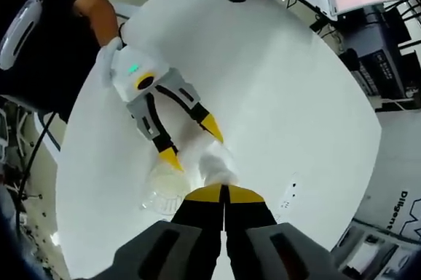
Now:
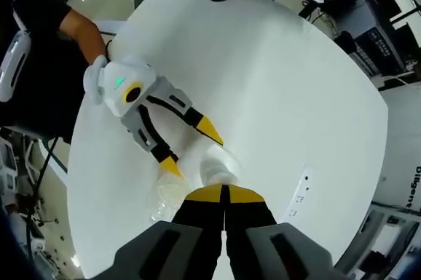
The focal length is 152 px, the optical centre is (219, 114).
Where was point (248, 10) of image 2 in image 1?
[263, 15]
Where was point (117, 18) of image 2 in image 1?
[130, 2]
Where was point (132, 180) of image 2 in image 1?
[127, 166]
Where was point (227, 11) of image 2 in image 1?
[243, 12]
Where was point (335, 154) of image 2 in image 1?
[325, 165]
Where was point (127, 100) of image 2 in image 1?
[139, 87]
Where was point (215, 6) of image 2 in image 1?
[232, 7]
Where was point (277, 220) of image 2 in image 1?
hidden
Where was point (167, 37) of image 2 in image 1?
[181, 29]
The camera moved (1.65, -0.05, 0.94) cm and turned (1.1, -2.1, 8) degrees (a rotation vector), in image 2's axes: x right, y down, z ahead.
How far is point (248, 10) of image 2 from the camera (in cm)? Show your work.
Same point in image 1: (263, 15)
Lens distortion: too large to triangulate
Depth by eye ≈ 35.5 cm
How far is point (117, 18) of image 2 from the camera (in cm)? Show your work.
Same point in image 1: (130, 2)
Lens distortion: too large to triangulate
Depth by eye ≈ 49.4 cm
